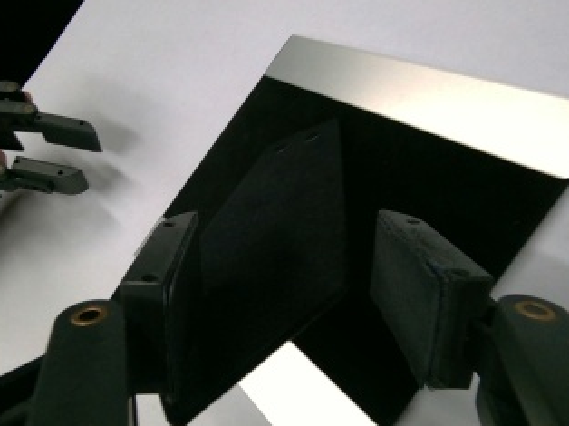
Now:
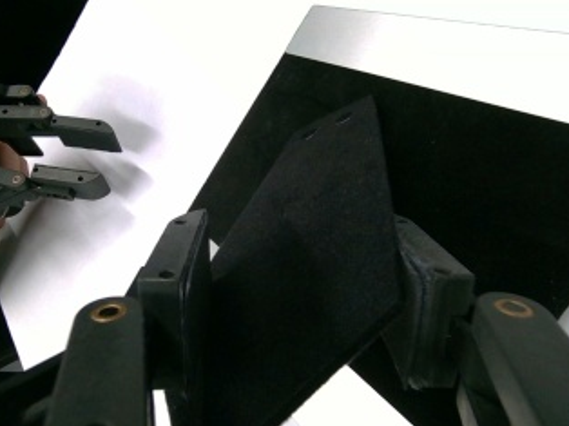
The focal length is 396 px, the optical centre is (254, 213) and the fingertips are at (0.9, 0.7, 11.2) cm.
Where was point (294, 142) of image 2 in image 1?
[267, 154]
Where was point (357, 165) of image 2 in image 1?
[320, 178]
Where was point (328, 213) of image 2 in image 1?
[293, 215]
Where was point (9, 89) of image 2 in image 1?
out of view
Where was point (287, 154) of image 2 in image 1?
[260, 165]
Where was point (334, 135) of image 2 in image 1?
[302, 150]
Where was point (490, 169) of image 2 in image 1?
[429, 188]
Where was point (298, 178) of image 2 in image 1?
[268, 186]
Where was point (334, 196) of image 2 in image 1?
[299, 202]
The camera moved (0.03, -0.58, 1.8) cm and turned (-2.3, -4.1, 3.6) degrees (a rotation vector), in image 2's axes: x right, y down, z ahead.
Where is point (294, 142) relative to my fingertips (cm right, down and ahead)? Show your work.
Match in image 1: (267, 154)
Lens distortion: small
Without the rotation = (267, 154) rotated by (2.3, 4.1, -3.6) degrees = (291, 136)
Parallax in y = 136 - 142 = -6 px, too small to triangulate
Depth ≈ 17.8 cm
Right of the camera = (x - centre x) * depth / focal length = (294 - 254) * 17.8 / 396 = 1.8 cm
Down from the camera = (y - centre y) * depth / focal length = (142 - 213) * 17.8 / 396 = -3.2 cm
Offset = (right, down, depth) - fingertips = (1.8, -3.2, 17.8) - (0.9, 0.7, 11.2) = (0.9, -3.9, 6.6) cm
Is that point where the fingertips would close? no
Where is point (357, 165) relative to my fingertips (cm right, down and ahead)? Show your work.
Match in image 1: (320, 178)
Lens distortion: small, but there's too little parallax to triangulate reliably
Depth ≈ 11.3 cm
Right of the camera = (x - centre x) * depth / focal length = (357 - 254) * 11.3 / 396 = 2.9 cm
Down from the camera = (y - centre y) * depth / focal length = (165 - 213) * 11.3 / 396 = -1.4 cm
Offset = (right, down, depth) - fingertips = (2.9, -1.4, 11.3) - (0.9, 0.7, 11.2) = (2.0, -2.1, 0.1) cm
Is that point where the fingertips would close? no
